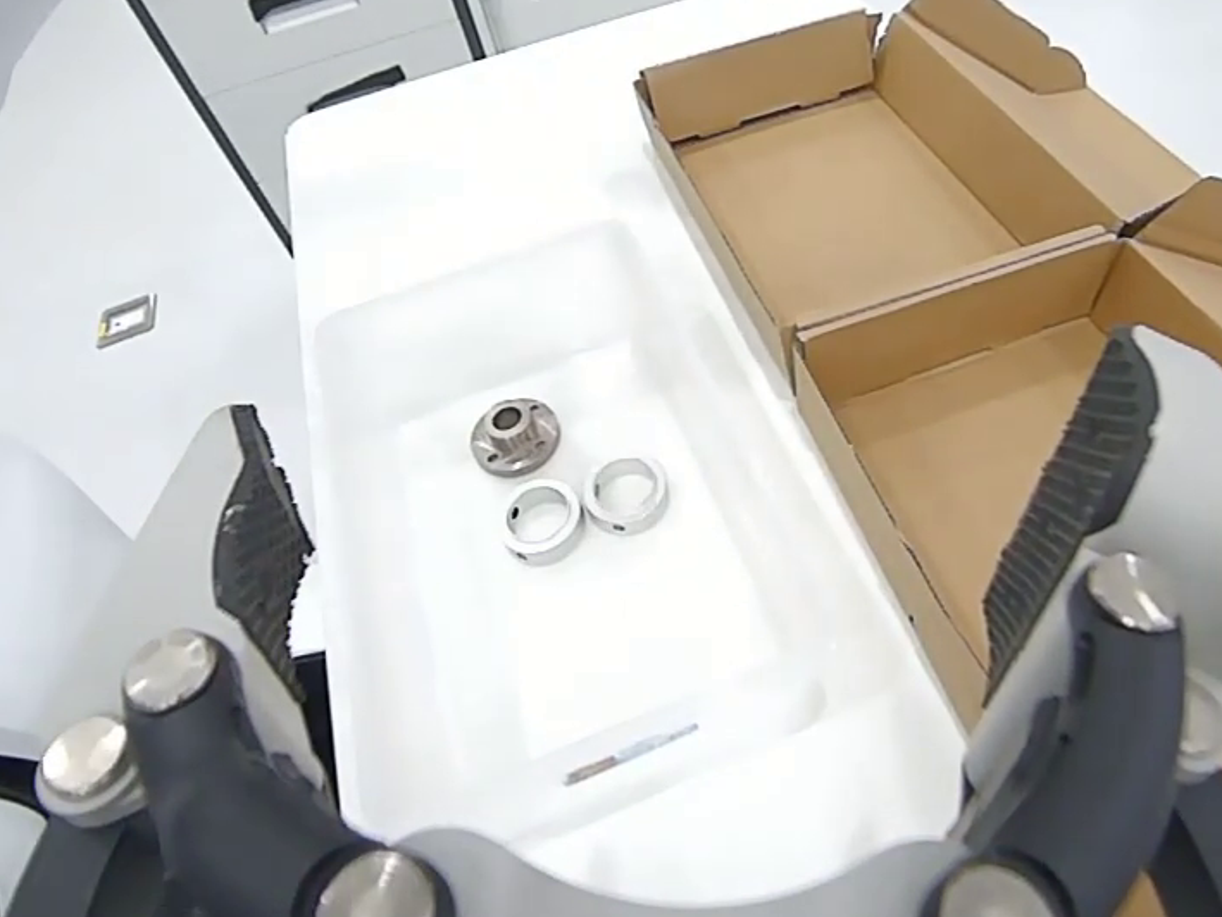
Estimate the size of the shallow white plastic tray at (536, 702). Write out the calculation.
True span ≈ 31.9 cm
Opposite edges: (456, 274), (639, 800)
Apparent span = √((639 - 456)² + (800 - 274)²) = 557 px
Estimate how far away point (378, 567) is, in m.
0.481
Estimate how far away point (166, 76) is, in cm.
233.2
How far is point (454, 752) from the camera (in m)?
0.410
